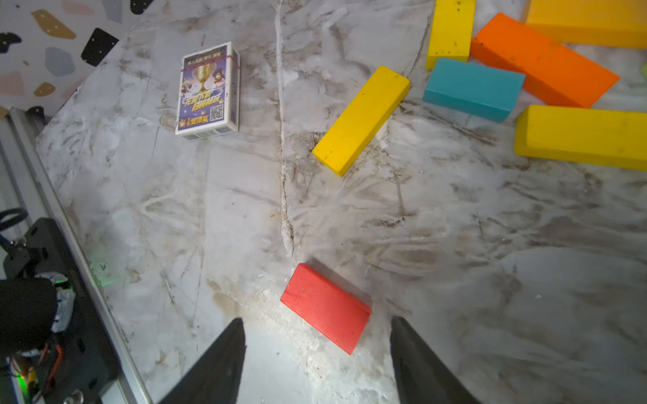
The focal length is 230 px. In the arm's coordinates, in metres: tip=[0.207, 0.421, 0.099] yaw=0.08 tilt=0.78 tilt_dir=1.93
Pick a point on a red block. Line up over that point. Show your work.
Red block: at (326, 307)
Going straight down, the gripper lands at: (344, 307)
Gap right in the picture: about -0.012 m
Gap up in the picture: about -0.001 m
Picture right, in the arm's axes = (cos(yaw), sin(yaw)) = (cos(0.08), sin(0.08)) = (0.997, 0.080)
Picture up, in the arm's axes = (-sin(yaw), cos(yaw)) = (-0.080, 0.997)
Move = gap right * picture right + gap up * picture up = -0.012 * (0.997, 0.080) + (-0.001) * (-0.080, 0.997) = (-0.012, -0.002) m
Target = tip + move = (0.207, 0.421) + (-0.012, -0.002) = (0.195, 0.419) m
Length of the move = sqrt((-0.012)^2 + (-0.002)^2) = 0.012 m
Already lined up (within 0.02 m)? 0.012 < 0.02, so yes
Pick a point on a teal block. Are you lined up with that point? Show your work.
Teal block: at (472, 89)
Going straight down, the gripper lands at: (344, 307)
Gap right in the picture: about 0.099 m
Gap up in the picture: about 0.144 m
Picture right, in the arm's axes = (cos(yaw), sin(yaw)) = (cos(0.08), sin(0.08)) = (0.997, 0.080)
Picture up, in the arm's axes = (-sin(yaw), cos(yaw)) = (-0.080, 0.997)
Move = gap right * picture right + gap up * picture up = 0.099 * (0.997, 0.080) + 0.144 * (-0.080, 0.997) = (0.087, 0.151) m
Target = tip + move = (0.207, 0.421) + (0.087, 0.151) = (0.294, 0.572) m
Length of the move = sqrt(0.087^2 + 0.151^2) = 0.174 m
Lined up (within 0.02 m)? 0.174 >= 0.02, so no
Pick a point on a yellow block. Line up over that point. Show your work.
Yellow block: at (361, 121)
Going straight down, the gripper lands at: (344, 307)
Gap right in the picture: about 0.018 m
Gap up in the picture: about 0.131 m
Picture right, in the arm's axes = (cos(yaw), sin(yaw)) = (cos(0.08), sin(0.08)) = (0.997, 0.080)
Picture up, in the arm's axes = (-sin(yaw), cos(yaw)) = (-0.080, 0.997)
Move = gap right * picture right + gap up * picture up = 0.018 * (0.997, 0.080) + 0.131 * (-0.080, 0.997) = (0.007, 0.132) m
Target = tip + move = (0.207, 0.421) + (0.007, 0.132) = (0.214, 0.553) m
Length of the move = sqrt(0.007^2 + 0.132^2) = 0.132 m
Already lined up (within 0.02 m)? 0.132 >= 0.02, so no
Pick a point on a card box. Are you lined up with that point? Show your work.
Card box: at (208, 89)
Going straight down, the gripper lands at: (344, 307)
Gap right in the picture: about -0.131 m
Gap up in the picture: about 0.185 m
Picture right, in the arm's axes = (cos(yaw), sin(yaw)) = (cos(0.08), sin(0.08)) = (0.997, 0.080)
Picture up, in the arm's axes = (-sin(yaw), cos(yaw)) = (-0.080, 0.997)
Move = gap right * picture right + gap up * picture up = -0.131 * (0.997, 0.080) + 0.185 * (-0.080, 0.997) = (-0.145, 0.174) m
Target = tip + move = (0.207, 0.421) + (-0.145, 0.174) = (0.062, 0.595) m
Length of the move = sqrt((-0.145)^2 + 0.174^2) = 0.226 m
Lined up (within 0.02 m)? 0.226 >= 0.02, so no
